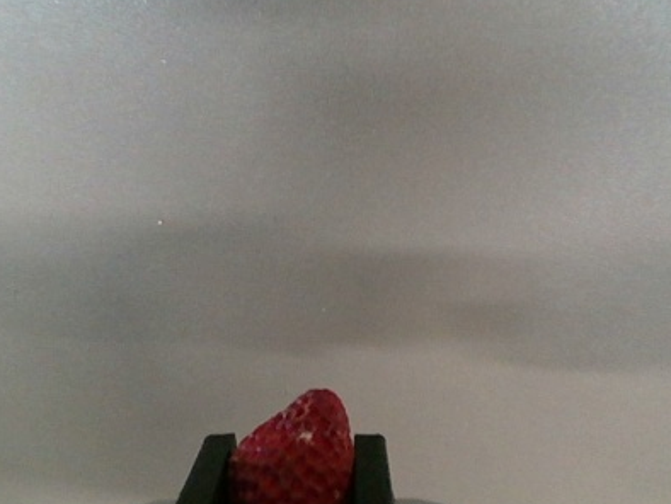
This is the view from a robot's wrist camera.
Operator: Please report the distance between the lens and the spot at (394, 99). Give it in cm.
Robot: The spot at (394, 99) sits about 18.9 centimetres away.
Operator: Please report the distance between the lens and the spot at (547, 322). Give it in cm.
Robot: The spot at (547, 322) sits about 20.9 centimetres away.
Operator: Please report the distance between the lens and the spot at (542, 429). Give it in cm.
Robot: The spot at (542, 429) sits about 22.8 centimetres away.
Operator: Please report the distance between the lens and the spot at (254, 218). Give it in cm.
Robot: The spot at (254, 218) sits about 21.9 centimetres away.
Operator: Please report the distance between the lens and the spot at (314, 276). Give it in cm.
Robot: The spot at (314, 276) sits about 22.3 centimetres away.
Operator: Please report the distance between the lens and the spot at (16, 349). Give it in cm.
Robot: The spot at (16, 349) sits about 27.6 centimetres away.
